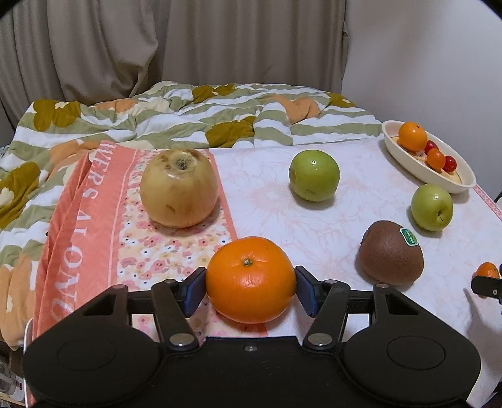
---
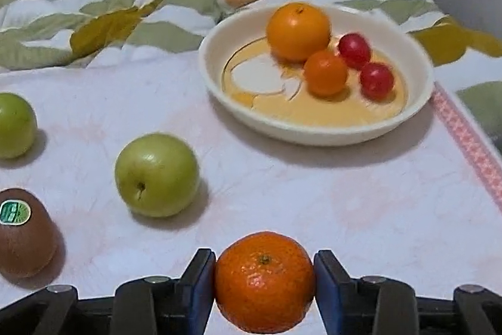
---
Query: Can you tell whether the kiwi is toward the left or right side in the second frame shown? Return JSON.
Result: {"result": "left"}
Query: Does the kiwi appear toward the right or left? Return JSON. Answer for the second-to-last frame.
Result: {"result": "right"}
